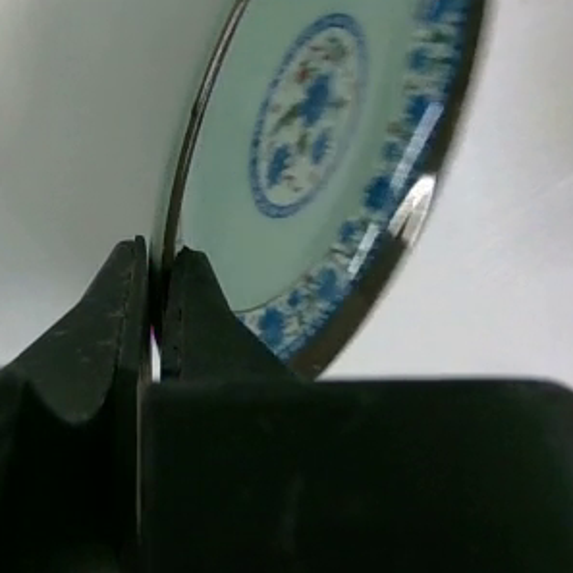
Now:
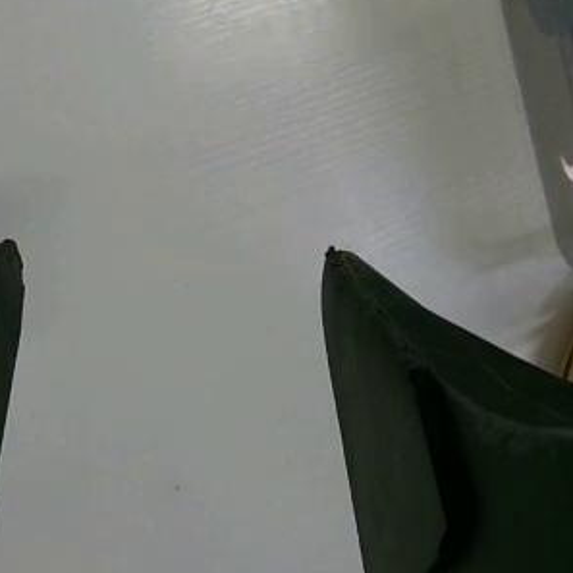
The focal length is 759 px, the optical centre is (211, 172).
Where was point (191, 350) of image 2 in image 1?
hidden
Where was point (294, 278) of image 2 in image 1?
hidden
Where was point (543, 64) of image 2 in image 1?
out of view
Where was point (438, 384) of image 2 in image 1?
on the gripper
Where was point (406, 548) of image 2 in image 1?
on the gripper
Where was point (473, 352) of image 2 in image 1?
on the gripper
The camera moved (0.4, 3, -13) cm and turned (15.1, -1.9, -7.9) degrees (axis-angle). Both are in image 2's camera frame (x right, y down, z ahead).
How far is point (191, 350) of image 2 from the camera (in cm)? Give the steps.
In image 1: hidden, so can't triangulate
Depth by eye ≈ 36.1 cm
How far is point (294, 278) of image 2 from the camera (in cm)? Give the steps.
In image 1: hidden, so can't triangulate
Depth by eye ≈ 36.4 cm
